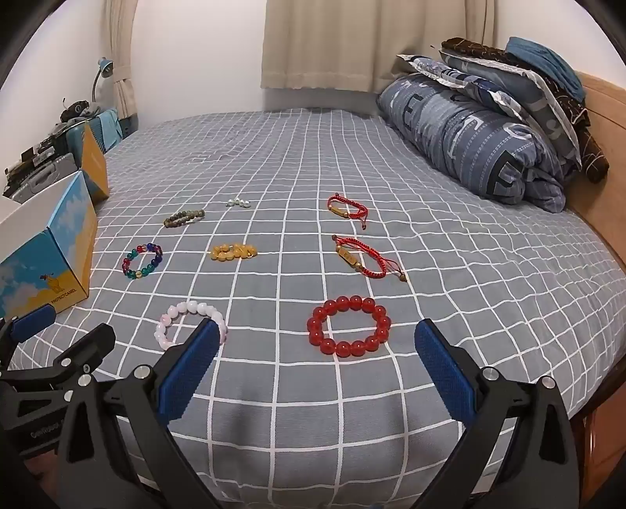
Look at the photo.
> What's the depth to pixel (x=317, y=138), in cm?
Maybe 83.6 cm.
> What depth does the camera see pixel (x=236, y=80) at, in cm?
Estimated at 95.6 cm.
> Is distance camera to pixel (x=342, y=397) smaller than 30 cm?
Yes.
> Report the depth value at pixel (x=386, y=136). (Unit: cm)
89.3 cm, roughly.
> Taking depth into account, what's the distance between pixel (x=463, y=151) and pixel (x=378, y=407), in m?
Straight line: 0.610 m.
